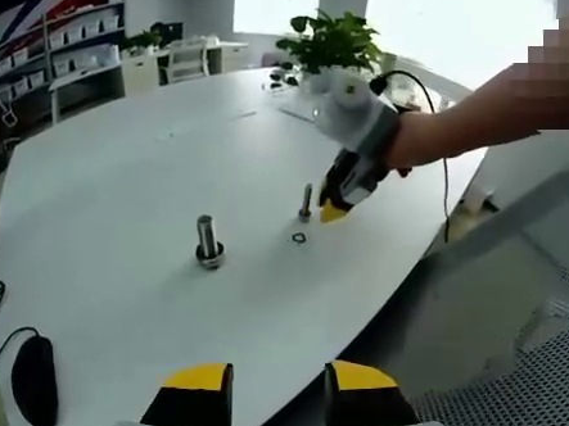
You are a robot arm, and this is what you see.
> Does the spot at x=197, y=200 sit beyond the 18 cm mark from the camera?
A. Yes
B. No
A
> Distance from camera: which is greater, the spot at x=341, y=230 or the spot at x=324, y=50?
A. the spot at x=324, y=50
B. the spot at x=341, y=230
A
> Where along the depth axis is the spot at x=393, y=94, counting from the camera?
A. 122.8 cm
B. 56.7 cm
A
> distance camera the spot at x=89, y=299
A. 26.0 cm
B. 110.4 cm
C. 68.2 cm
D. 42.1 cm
A
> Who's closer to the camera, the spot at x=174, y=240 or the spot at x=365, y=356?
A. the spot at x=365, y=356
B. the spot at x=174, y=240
A
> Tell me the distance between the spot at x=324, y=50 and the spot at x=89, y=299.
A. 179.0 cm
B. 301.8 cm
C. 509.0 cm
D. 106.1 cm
D
